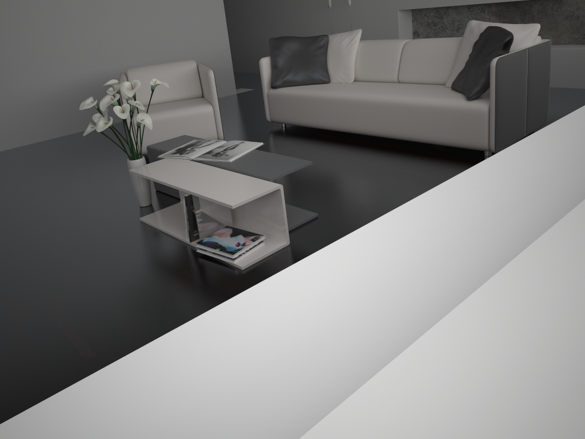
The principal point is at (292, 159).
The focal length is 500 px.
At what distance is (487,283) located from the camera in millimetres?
331

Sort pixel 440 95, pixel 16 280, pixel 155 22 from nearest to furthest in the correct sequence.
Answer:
pixel 16 280 → pixel 440 95 → pixel 155 22

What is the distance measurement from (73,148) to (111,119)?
7.92 ft

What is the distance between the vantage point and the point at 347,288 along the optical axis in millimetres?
451

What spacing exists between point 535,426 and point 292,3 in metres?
7.80

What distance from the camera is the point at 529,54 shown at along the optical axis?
3.34 metres

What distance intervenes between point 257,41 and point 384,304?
838cm

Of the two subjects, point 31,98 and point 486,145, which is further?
point 31,98

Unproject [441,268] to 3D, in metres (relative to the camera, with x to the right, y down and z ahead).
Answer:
(0.14, 0.10, 0.47)

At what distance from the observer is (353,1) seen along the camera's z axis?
265 inches

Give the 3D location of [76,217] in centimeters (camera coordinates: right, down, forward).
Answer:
(-134, 36, 311)

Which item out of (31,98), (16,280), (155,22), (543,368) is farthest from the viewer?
(155,22)

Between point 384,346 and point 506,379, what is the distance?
0.13 meters

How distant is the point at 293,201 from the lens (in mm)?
2968

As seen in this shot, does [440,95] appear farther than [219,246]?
Yes

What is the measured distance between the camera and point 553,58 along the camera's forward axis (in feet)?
16.5

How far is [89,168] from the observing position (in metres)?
4.12

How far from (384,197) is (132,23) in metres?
4.16

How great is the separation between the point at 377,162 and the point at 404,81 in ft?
3.41

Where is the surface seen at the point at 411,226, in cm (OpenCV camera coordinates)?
(13, 7, 55)

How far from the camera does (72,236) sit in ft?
9.27

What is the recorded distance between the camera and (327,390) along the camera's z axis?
34cm

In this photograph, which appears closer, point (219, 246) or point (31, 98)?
point (219, 246)
